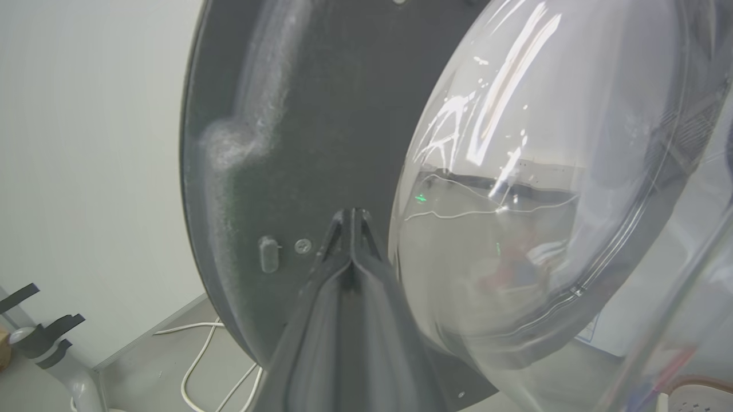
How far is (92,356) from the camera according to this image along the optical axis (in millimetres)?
459

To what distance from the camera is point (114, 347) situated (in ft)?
1.530
